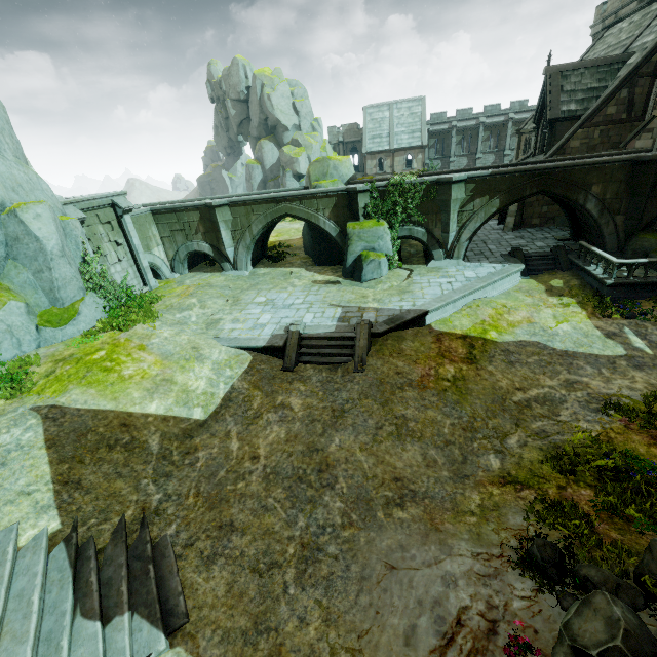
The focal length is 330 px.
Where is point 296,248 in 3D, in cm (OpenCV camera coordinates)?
(-272, -668, 2759)

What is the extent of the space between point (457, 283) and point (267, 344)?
10.5 m

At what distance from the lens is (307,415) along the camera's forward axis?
11.1 meters

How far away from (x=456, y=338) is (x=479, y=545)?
8766 mm

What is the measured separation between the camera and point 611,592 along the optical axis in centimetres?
513

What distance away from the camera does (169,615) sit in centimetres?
649

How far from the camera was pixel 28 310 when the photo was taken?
1330 cm

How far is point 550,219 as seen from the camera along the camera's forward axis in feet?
82.1

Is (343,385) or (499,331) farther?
(499,331)

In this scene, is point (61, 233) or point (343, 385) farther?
point (61, 233)

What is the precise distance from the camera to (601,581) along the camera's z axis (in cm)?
528

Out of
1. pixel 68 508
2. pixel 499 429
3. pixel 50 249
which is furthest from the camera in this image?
pixel 50 249

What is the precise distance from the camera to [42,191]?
1455 cm

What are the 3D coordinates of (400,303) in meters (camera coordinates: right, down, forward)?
(3.54, -1.23, 16.06)

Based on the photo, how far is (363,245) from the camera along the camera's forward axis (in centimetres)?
1923

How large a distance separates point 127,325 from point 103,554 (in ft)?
30.3

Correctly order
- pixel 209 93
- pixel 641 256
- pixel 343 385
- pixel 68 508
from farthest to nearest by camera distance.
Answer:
1. pixel 209 93
2. pixel 641 256
3. pixel 343 385
4. pixel 68 508

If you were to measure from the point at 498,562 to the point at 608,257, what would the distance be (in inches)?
621

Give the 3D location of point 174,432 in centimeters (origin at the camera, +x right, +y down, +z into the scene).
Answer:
(-503, 339, 1069)

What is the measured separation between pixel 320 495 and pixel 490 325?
35.8 ft

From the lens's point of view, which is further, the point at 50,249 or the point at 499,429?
the point at 50,249

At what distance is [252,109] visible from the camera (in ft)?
161

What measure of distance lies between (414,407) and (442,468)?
2209 mm
